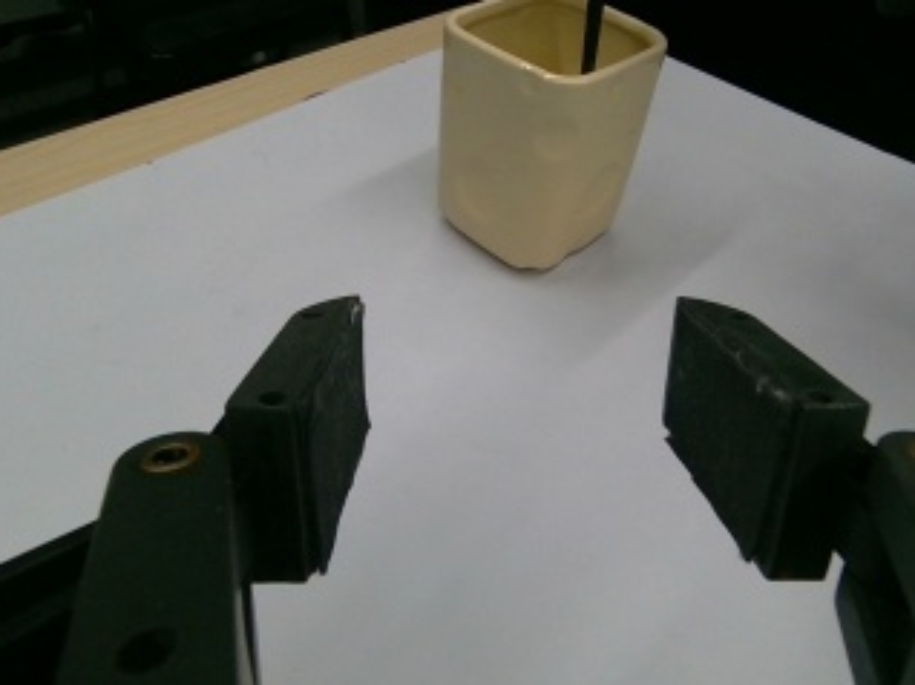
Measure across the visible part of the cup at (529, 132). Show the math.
True span: about 9.4 cm
Endpoints: (441, 127), (637, 139)
Span in the image = sqrt((637 - 441)^2 + (139 - 127)^2) = 196 px
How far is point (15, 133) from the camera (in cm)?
147.8
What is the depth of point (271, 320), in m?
0.300
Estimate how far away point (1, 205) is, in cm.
37.3
